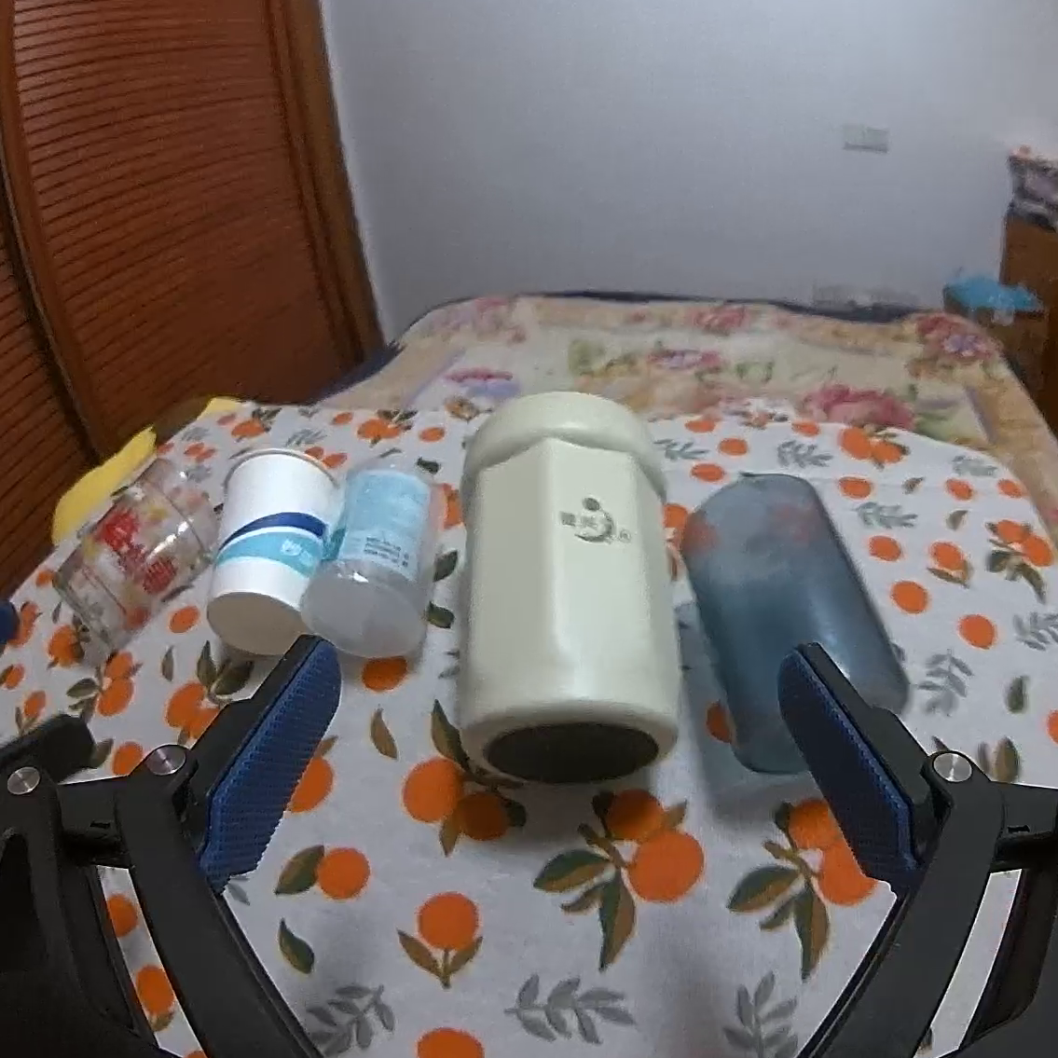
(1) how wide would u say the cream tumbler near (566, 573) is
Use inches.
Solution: It's about 2.7 inches across.
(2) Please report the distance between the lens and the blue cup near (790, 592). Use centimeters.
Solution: About 17.5 centimeters from the camera.
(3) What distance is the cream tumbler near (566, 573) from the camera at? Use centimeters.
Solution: It's about 17.2 centimeters away.
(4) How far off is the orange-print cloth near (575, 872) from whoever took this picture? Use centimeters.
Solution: Close to 15.9 centimeters.
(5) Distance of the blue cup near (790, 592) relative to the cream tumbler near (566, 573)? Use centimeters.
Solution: ~7.4 centimeters
